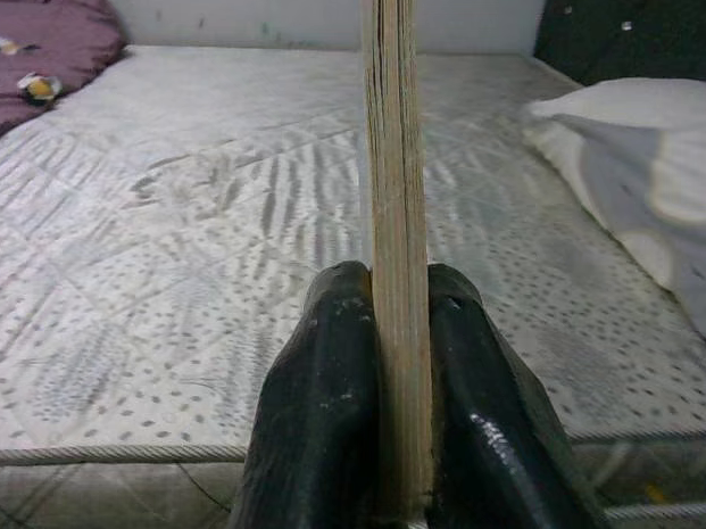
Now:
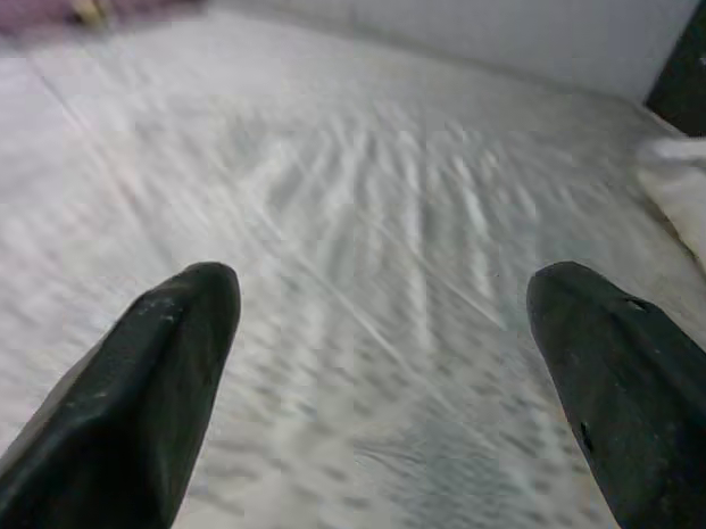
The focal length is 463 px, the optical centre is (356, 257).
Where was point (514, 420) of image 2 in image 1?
hidden
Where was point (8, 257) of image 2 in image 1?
[100, 306]
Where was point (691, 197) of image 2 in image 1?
[559, 143]
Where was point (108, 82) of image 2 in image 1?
[88, 151]
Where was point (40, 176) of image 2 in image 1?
[85, 244]
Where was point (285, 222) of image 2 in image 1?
[273, 234]
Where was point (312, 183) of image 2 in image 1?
[281, 199]
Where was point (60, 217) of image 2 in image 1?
[117, 270]
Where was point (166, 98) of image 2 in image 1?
[141, 154]
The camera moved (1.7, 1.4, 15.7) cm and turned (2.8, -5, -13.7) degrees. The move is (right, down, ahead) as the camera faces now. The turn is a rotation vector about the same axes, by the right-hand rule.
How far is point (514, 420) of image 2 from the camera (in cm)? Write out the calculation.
In image 1: hidden, so can't triangulate
Depth by eye ≈ 28.1 cm
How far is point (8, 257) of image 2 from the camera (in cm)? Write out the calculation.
In image 1: (100, 306)
Lens distortion: small
With the camera's turn undone = (100, 306) rotated by (-2.8, 5, 13.7) degrees = (143, 271)
Disparity in x = 143 − 8 = 135 px
Pixels from centre = 143 − 356 = -213 px
Depth = (focal length × move right − pixels from centre × move ahead) / disparity = (463 × 1.7 − (-213) × 15.7) / 135 = (787.1 − (-3344.1)) / 135 = 4131.2 / 135 = 30.6 cm
